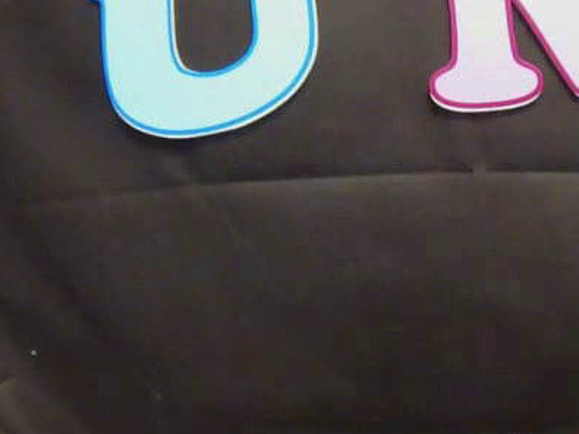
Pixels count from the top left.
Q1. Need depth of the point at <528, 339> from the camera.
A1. 47.7 centimeters

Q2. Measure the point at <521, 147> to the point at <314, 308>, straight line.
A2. 31.1 centimeters

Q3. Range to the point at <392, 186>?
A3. 49.2 centimeters

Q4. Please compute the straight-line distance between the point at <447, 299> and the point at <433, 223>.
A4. 10.1 centimeters

